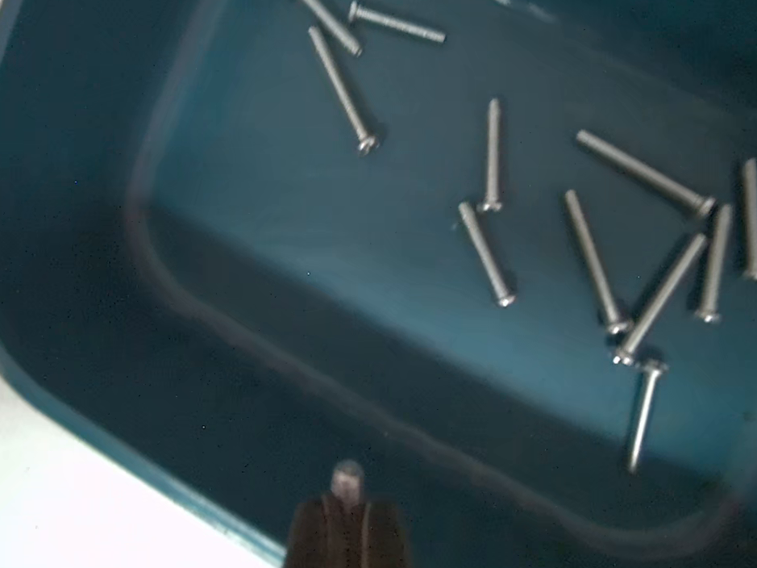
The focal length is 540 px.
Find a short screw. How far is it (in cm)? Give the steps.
Pixel: (359, 11)
Opposite edges: (348, 10), (444, 32)
Apparent span = √((444 - 348)² + (32 - 10)²) = 98 px
Actual span ≈ 3.3 cm
Depth = focal length × actual span / apparent span = 540 × 3.3 / 98 = 18.2 cm
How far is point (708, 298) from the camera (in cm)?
16.6
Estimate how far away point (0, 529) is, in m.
0.207
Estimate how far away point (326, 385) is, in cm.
18.5
